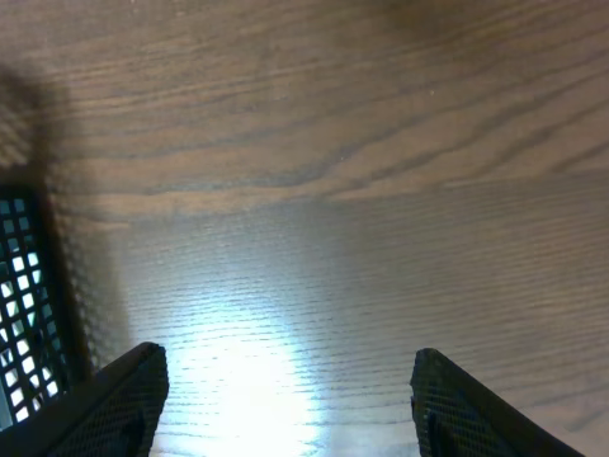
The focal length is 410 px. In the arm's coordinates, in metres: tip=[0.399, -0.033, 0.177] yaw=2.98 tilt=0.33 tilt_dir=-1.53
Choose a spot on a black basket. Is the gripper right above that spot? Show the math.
Black basket: pixel (9, 335)
Spot straight below the gripper: (307, 248)
Error right in the picture ≈ -0.172 m
Error up in the picture ≈ -0.044 m
Picture right, in the arm's axes = (cos(yaw), sin(yaw)) = (cos(2.98), sin(2.98)) = (-0.987, 0.161)
Picture up, in the arm's axes = (-sin(yaw), cos(yaw)) = (-0.161, -0.987)
Move = error right · picture right + error up · picture up = -0.172 · (-0.987, 0.161) + (-0.044) · (-0.161, -0.987) = (0.177, 0.016) m
Goal = tip + move = (0.399, -0.033) + (0.177, 0.016) = (0.576, -0.017) m
Distance to move = √(0.177² + 0.016²) = 0.178 m
Lined up (within 0.02 m)? 0.178 ≥ 0.02, so no
